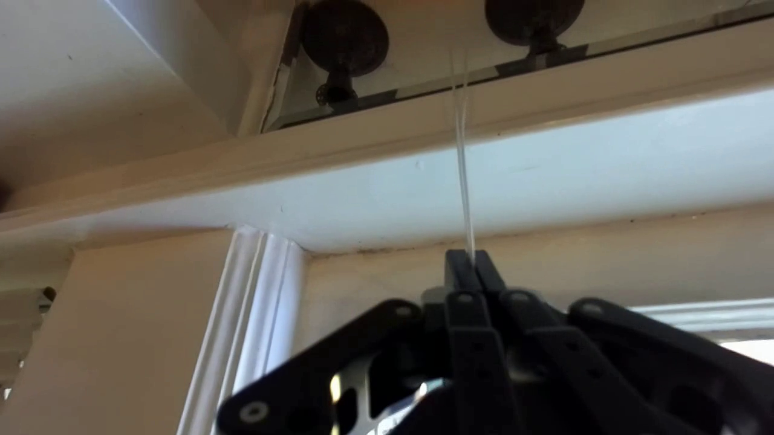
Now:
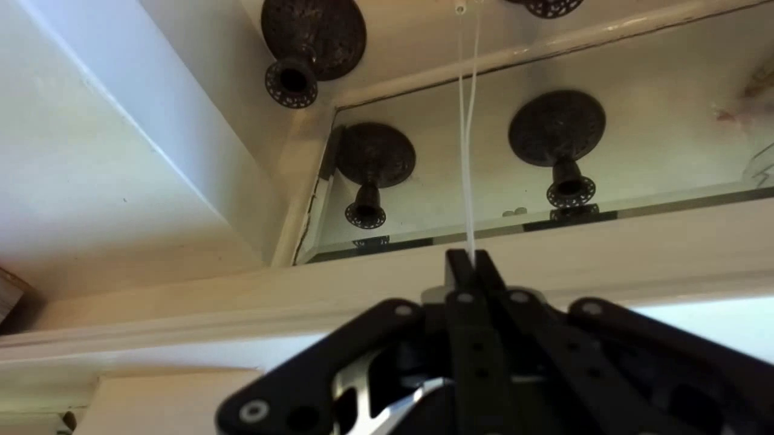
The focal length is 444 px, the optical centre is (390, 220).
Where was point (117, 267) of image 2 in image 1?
[78, 143]
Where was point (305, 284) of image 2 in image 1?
[272, 147]
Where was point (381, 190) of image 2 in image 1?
[353, 76]
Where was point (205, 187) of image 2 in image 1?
[156, 39]
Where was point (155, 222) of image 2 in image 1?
[108, 85]
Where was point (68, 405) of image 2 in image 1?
[47, 281]
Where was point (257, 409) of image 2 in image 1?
on the gripper
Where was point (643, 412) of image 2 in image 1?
on the gripper
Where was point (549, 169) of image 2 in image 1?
[527, 48]
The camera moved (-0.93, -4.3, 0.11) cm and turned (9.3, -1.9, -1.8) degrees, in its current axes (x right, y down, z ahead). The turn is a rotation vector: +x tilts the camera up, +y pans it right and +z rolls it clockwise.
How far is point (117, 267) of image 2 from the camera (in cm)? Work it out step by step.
In image 1: (78, 143)
Lens distortion: small
Corrected for the turn = (78, 143) rotated by (-9.3, 1.9, 1.8) degrees = (106, 208)
Disparity in y = 208 - 267 = -59 px
Pixels from centre = 208 - 220 = -12 px
Depth = (focal length * move down - pixels from centre * move ahead) / disparity = (444 * (-4.3) - (-12) * 0.11) / (-59) = (-1909.2 - (-1.32)) / (-59) = -1907.88 / (-59) = 32.3 cm
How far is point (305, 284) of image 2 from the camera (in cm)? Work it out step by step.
In image 1: (272, 147)
Lens distortion: small
Corrected for the turn = (272, 147) rotated by (-9.3, 1.9, 1.8) degrees = (290, 217)
Disparity in y = 217 - 284 = -67 px
Pixels from centre = 217 - 220 = -3 px
Depth = (focal length * move down - pixels from centre * move ahead) / disparity = (444 * (-4.3) - (-3) * 0.11) / (-67) = (-1909.2 - (-0.33)) / (-67) = -1908.87 / (-67) = 28.5 cm
